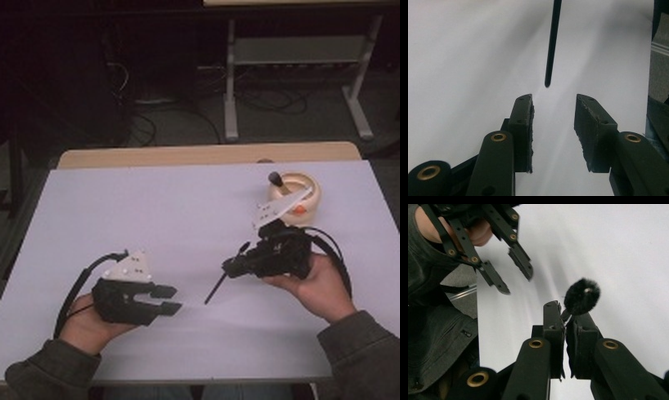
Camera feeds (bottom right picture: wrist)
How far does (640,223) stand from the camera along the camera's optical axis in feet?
0.957

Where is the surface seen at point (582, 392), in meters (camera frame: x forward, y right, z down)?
(0.188, 0.048, 0.097)

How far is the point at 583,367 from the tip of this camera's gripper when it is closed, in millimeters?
40

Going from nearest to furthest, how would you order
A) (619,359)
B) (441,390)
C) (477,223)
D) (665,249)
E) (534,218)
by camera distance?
(619,359) → (477,223) → (665,249) → (441,390) → (534,218)

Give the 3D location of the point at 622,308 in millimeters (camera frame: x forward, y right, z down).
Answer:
(224, 108, 8)

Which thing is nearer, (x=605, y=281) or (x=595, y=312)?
(x=595, y=312)

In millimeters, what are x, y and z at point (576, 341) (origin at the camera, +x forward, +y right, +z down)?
(79, 17, 17)

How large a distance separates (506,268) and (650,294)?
0.241 m

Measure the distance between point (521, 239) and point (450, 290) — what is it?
1059mm

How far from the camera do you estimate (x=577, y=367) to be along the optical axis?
79mm

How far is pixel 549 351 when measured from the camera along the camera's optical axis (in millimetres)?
69

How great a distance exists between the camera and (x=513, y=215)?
19.9 centimetres

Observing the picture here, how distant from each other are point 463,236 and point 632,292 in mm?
217

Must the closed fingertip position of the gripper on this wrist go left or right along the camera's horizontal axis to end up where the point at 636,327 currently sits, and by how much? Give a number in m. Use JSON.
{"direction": "right", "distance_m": 0.103}

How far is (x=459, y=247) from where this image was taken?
0.662 ft

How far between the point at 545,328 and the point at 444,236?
6.52 inches

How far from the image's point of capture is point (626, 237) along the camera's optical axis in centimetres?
28.4

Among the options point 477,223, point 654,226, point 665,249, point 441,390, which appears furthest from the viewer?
point 441,390

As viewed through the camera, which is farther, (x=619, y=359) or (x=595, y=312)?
(x=595, y=312)

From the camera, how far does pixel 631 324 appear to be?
20.9 centimetres

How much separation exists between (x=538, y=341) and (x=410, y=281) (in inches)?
12.90

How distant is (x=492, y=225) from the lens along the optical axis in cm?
19.9

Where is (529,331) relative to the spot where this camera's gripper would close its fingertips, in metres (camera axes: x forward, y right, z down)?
(0.138, -0.025, 0.033)

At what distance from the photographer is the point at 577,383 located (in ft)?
0.636

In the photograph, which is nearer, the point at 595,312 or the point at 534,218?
the point at 595,312

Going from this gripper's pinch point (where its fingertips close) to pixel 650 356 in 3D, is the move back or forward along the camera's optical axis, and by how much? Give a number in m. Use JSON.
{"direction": "forward", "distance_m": 0.072}

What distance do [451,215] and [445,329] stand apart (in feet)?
0.753
